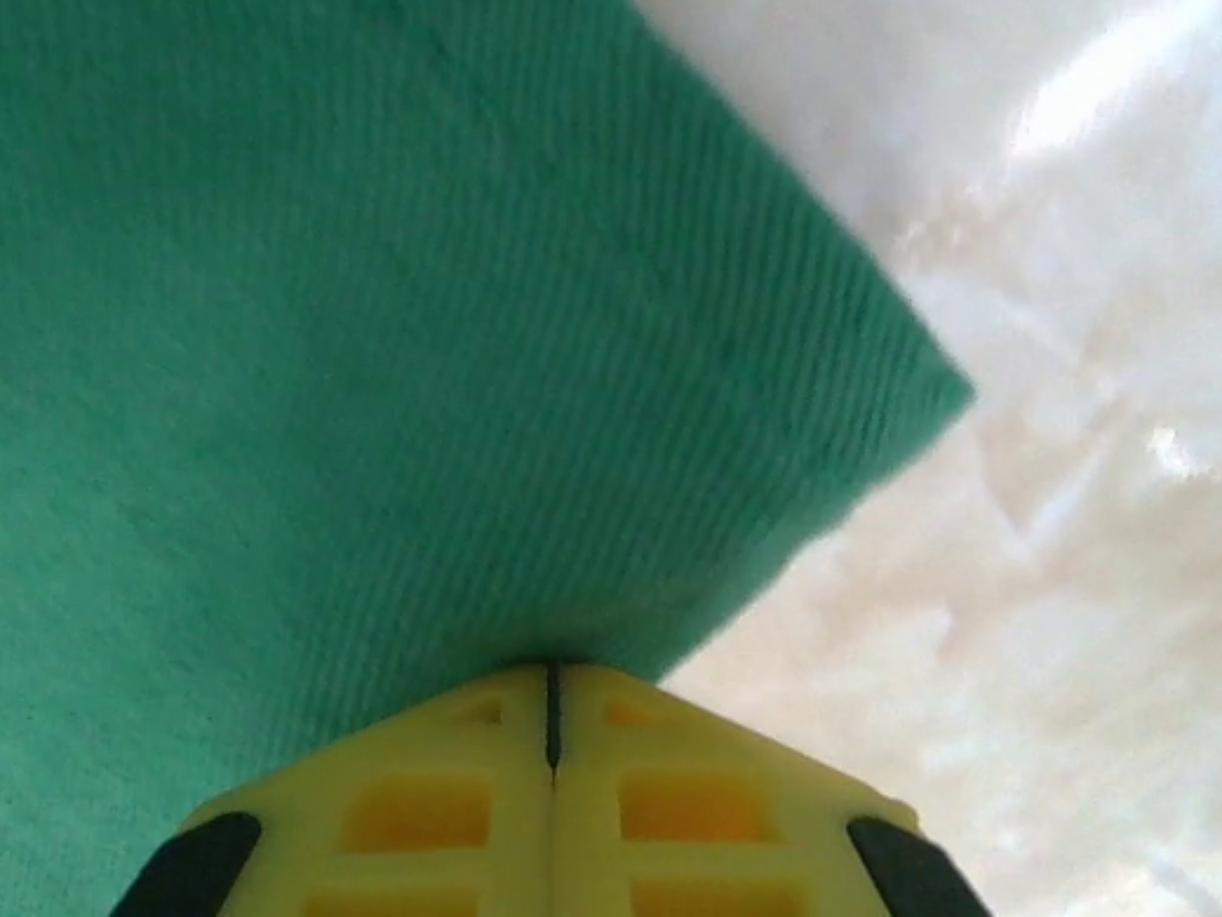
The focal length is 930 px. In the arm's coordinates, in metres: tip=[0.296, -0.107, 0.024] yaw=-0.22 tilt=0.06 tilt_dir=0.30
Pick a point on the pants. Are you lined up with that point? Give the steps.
Pants: at (153, 257)
Spot straight below the gripper: (551, 647)
Gap right in the picture ≈ -0.037 m
Gap up in the picture ≈ 0.044 m
Picture right, in the arm's axes = (cos(yaw), sin(yaw)) = (cos(-0.22), sin(-0.22)) = (0.976, -0.218)
Picture up, in the arm's axes = (-sin(yaw), cos(yaw)) = (0.218, 0.976)
Move = gap right · picture right + gap up · picture up = -0.037 · (0.976, -0.218) + 0.044 · (0.218, 0.976) = (-0.027, 0.051) m
Target = tip + move = (0.296, -0.107) + (-0.027, 0.051) = (0.269, -0.056) m
Distance to move = √((-0.027)² + 0.051²) = 0.058 m
Lined up (within 0.02 m)? 0.058 ≥ 0.02, so no
